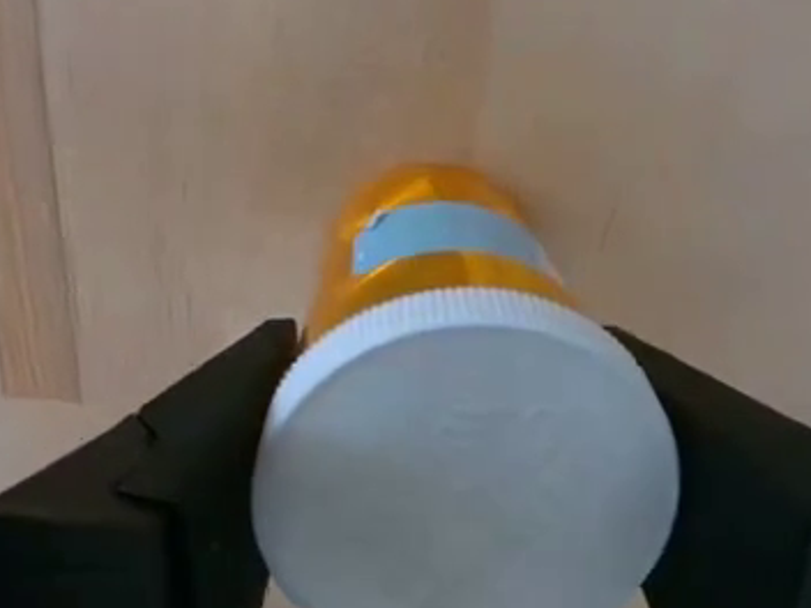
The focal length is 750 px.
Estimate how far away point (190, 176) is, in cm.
13.7
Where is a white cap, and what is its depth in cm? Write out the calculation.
Pixel: (466, 468)
Endpoints: (256, 465), (676, 465)
Apparent size = 676 - 256 = 420 px
True size: about 4.2 cm
Depth = focal length * true size / apparent size = 750 * 4.2 / 420 = 7.5 cm
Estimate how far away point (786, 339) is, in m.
0.152
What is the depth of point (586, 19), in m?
0.129
